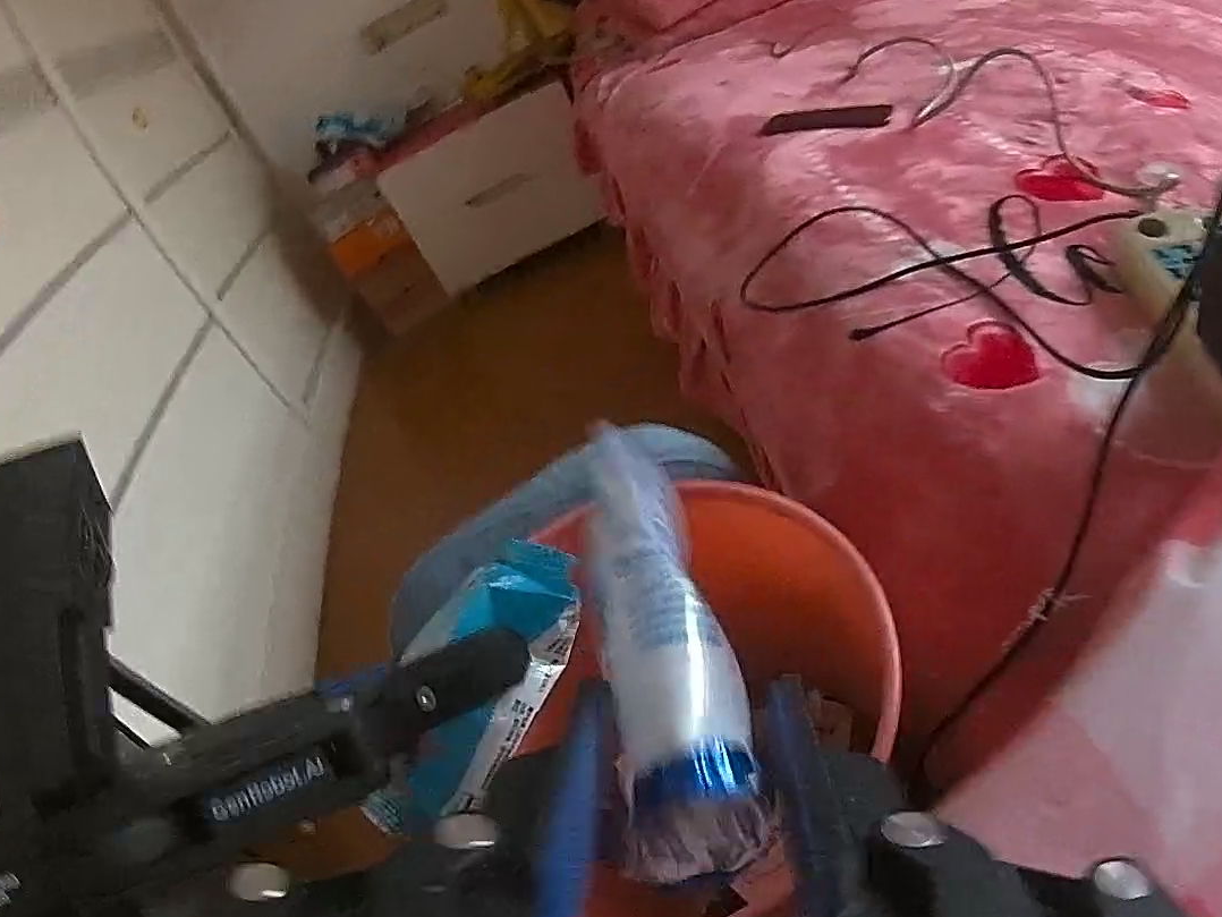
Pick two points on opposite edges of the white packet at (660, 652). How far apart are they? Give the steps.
Physical size ≈ 2.5 cm
Edges: (599, 662), (728, 642)
Size in pixels = sqrt((728 - 599)^2 + (662 - 642)^2) = 131 px
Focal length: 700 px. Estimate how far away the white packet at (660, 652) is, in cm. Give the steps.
Depth = focal length * physical size / size in pixels = 700 * 2.5 / 131 = 13.4 cm
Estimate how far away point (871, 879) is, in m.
0.075
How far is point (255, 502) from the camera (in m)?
1.126
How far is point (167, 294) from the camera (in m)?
1.021
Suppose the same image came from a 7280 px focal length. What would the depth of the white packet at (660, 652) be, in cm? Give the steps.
Depth = focal length * physical size / size in pixels = 7280 * 2.5 / 131 = 138.9 cm
